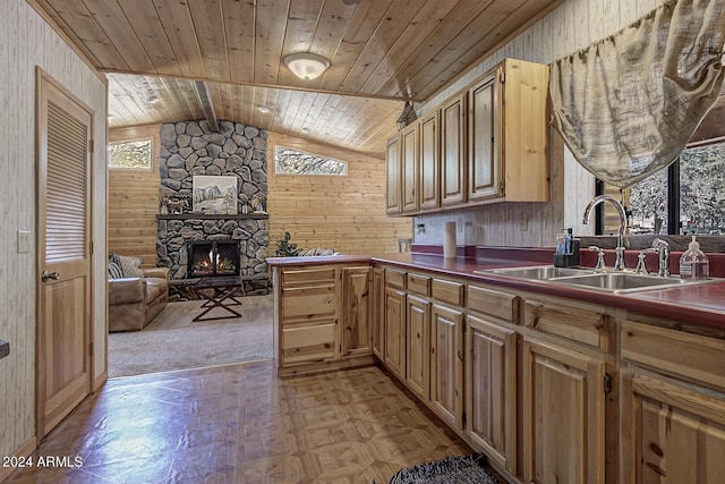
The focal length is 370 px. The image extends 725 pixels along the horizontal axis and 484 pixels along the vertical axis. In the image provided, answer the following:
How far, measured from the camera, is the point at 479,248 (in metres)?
2.90

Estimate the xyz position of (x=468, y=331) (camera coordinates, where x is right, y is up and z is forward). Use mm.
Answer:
(523, -442, 1819)

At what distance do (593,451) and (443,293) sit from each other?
98cm

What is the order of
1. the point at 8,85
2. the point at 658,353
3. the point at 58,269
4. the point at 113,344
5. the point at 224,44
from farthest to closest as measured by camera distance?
the point at 113,344 → the point at 224,44 → the point at 58,269 → the point at 8,85 → the point at 658,353

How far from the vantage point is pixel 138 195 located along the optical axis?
678 centimetres

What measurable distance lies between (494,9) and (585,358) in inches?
81.6

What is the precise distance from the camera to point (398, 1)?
2.15 m

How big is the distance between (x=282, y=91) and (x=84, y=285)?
12.1 ft

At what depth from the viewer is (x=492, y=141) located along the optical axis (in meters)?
2.26

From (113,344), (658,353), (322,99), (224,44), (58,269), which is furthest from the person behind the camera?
(322,99)

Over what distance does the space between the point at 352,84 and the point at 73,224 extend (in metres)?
2.45

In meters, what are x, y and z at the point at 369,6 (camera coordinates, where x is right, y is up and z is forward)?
(0.04, 1.40, 2.20)

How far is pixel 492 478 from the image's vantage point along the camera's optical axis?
1.68 m

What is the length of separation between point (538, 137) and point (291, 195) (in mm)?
5902

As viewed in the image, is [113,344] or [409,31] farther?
[113,344]

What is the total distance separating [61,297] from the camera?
2.25 m

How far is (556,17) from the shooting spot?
2.24m

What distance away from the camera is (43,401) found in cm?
203

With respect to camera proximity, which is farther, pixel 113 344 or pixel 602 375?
pixel 113 344

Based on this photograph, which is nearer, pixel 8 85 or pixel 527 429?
pixel 527 429

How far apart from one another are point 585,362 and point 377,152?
6651 mm

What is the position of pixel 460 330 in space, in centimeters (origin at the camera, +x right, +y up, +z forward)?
(50, -45, 187)

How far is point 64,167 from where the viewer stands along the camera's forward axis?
2322 mm
